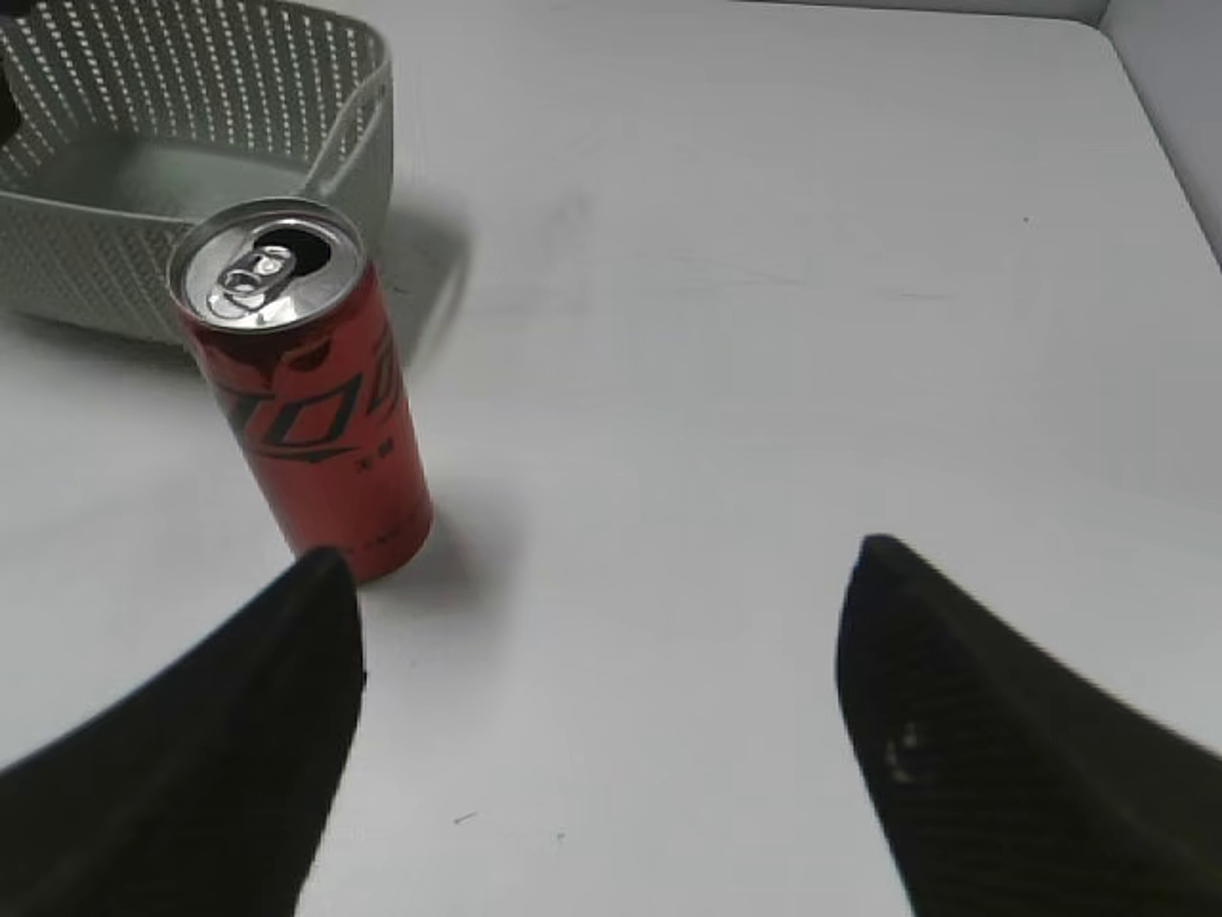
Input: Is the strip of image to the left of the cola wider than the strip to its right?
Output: No.
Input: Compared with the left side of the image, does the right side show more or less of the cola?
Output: Less.
